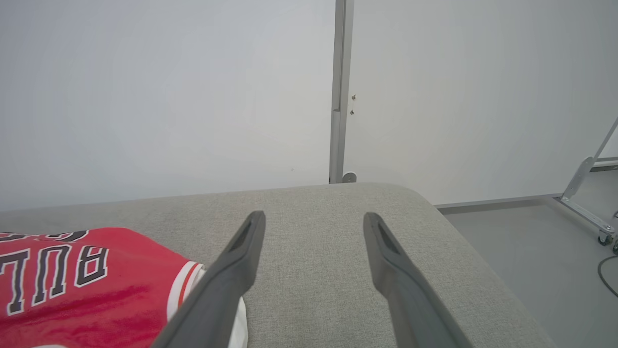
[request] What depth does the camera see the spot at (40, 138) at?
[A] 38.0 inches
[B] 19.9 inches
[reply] B
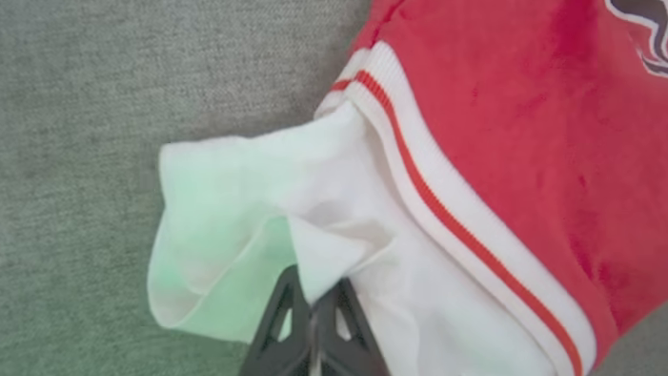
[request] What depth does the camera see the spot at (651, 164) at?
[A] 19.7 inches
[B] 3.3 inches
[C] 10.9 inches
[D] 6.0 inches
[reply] D
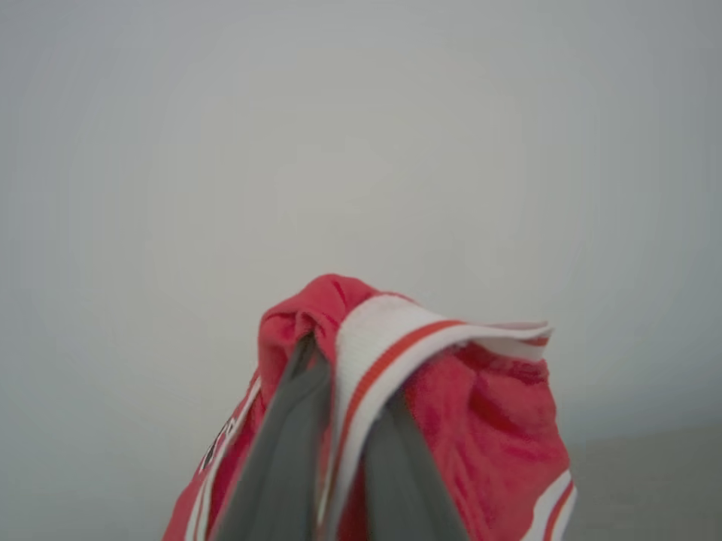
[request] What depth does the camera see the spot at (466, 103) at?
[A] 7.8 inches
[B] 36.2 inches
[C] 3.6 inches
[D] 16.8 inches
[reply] D
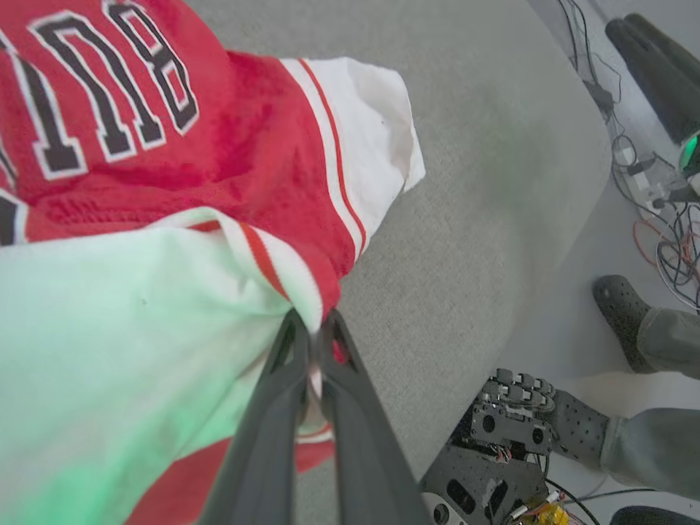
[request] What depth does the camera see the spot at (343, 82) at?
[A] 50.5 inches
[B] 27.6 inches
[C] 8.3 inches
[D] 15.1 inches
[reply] C
